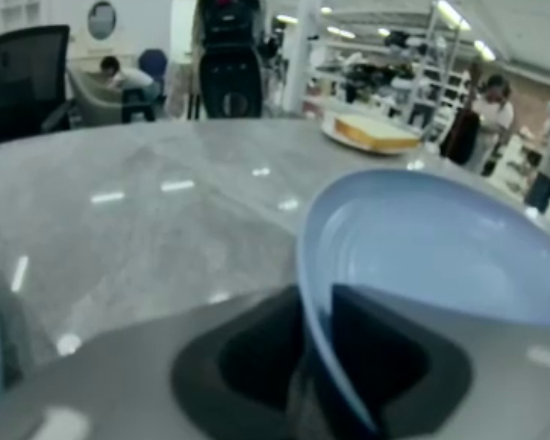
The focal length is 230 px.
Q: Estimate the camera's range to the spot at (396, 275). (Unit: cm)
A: It's roughly 14.2 cm from the lens.
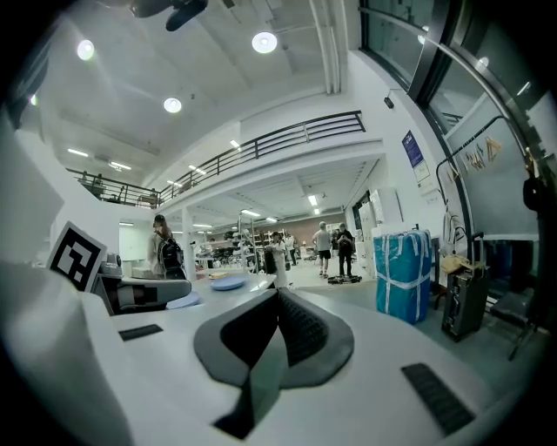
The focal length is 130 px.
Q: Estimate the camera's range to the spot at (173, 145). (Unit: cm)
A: It's roughly 400.2 cm from the lens.
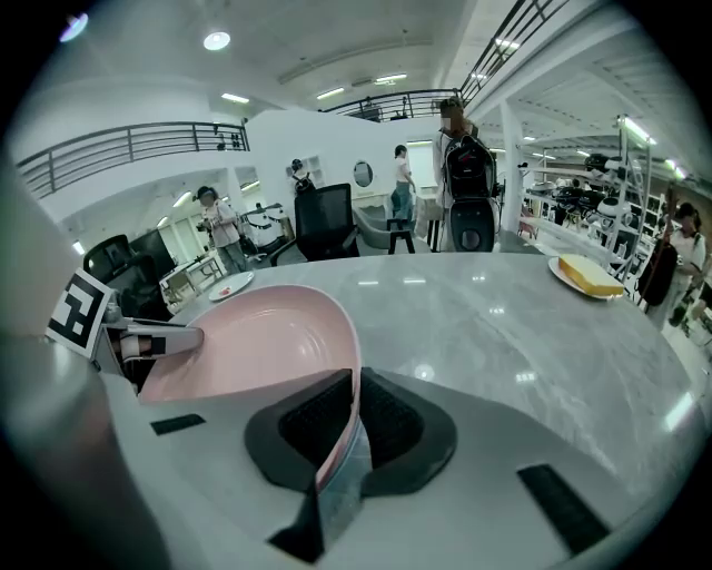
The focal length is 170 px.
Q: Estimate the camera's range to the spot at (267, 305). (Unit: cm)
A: It's roughly 19.5 cm from the lens.
